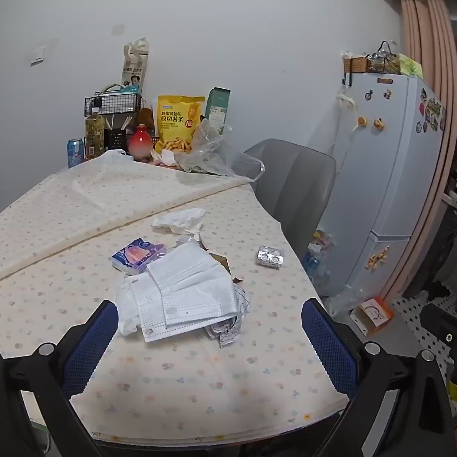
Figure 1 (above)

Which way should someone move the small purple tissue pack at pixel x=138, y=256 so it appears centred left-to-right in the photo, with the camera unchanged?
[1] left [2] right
[2] right
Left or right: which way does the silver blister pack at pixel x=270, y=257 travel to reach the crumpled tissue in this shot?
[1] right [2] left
[2] left
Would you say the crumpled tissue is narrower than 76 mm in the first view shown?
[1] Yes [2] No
[1] Yes
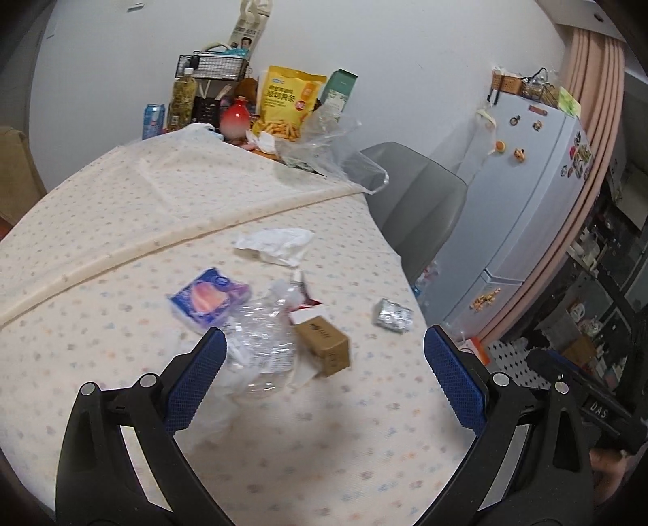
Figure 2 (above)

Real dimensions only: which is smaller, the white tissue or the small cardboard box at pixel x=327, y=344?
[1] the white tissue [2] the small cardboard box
[2] the small cardboard box
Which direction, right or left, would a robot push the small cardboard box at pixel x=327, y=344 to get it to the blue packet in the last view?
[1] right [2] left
[2] left
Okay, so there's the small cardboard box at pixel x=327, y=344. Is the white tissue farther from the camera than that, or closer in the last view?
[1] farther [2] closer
[1] farther
